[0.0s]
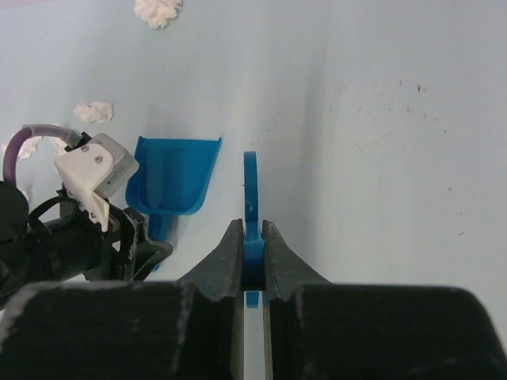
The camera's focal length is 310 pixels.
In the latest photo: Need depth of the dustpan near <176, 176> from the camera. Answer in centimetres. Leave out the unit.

42.7

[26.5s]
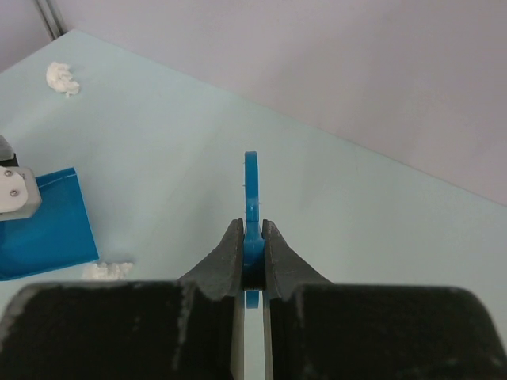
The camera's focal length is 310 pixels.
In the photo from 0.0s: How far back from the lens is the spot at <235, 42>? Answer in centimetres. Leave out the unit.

45.8

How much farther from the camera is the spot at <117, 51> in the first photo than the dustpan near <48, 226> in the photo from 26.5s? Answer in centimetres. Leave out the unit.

13.6

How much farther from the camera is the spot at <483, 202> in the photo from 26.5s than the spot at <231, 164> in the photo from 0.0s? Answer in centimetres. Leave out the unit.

13.6

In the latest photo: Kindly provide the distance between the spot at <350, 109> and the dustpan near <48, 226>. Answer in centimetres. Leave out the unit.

49.5

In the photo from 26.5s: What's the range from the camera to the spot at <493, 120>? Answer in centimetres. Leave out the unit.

45.9

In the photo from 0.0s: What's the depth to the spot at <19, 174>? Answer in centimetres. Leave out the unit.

51.4

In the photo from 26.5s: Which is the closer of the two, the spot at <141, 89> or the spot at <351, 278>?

spot at <351, 278>

